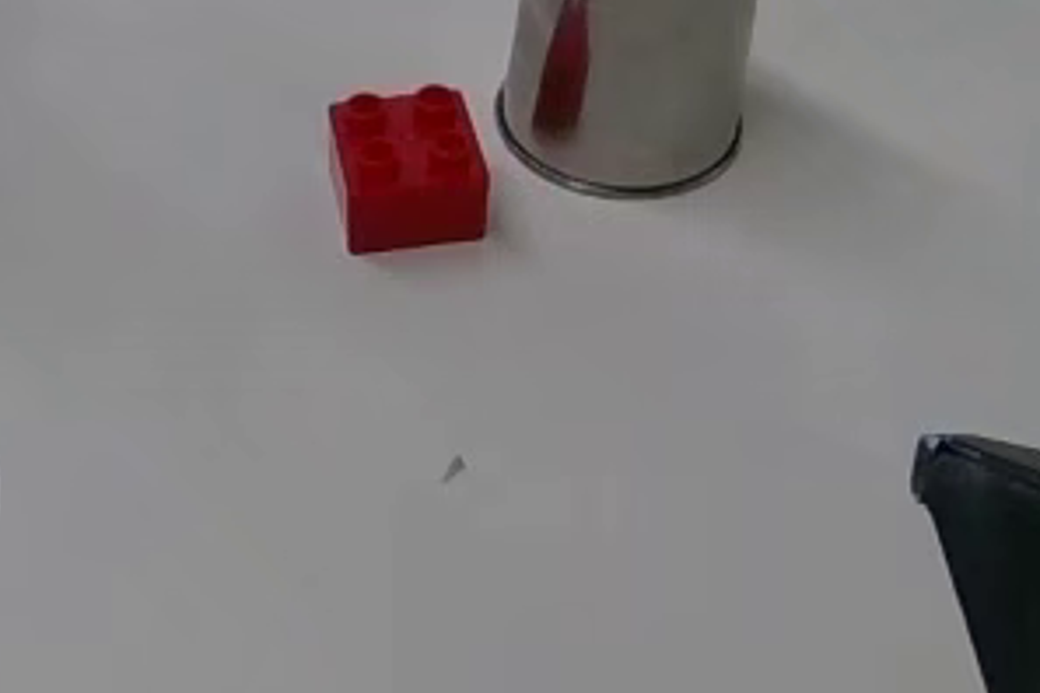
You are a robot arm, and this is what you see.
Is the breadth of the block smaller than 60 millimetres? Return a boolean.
true
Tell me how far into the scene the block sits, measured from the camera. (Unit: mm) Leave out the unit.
292
